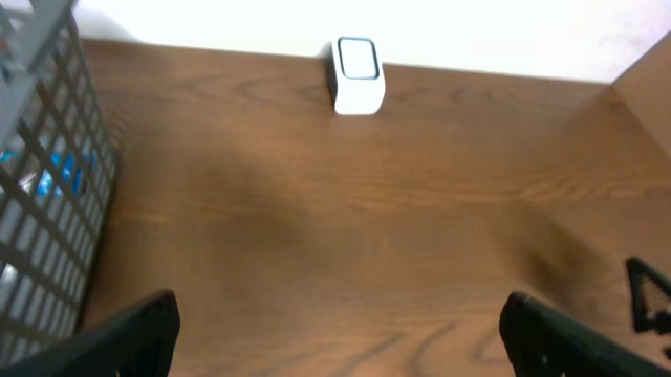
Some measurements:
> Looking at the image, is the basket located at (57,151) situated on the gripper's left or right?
Left, as far as I can tell.
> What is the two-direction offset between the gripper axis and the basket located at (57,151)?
You'd move 9.3 inches to the left and 1.0 inches down.
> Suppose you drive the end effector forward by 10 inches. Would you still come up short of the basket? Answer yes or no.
no
